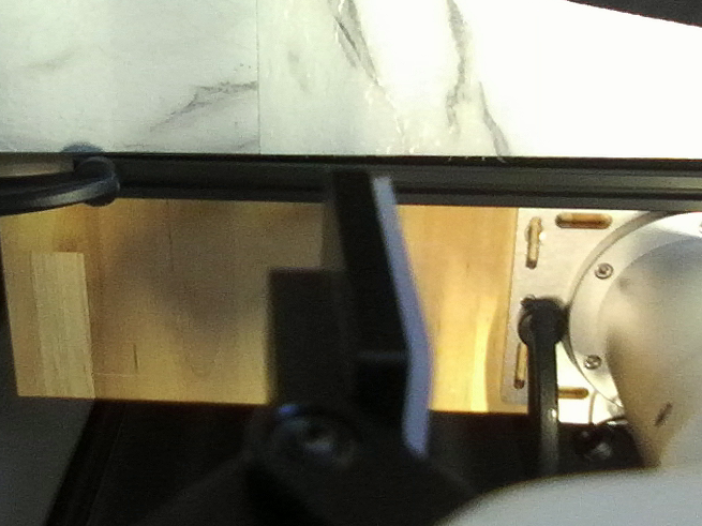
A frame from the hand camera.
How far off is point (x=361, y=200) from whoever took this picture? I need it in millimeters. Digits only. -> 137
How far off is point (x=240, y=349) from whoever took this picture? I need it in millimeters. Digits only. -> 679
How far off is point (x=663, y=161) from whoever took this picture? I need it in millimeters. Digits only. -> 621
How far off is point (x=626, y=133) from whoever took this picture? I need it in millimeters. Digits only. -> 610
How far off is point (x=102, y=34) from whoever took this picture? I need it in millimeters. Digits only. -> 588
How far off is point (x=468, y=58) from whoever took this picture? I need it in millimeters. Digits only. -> 593
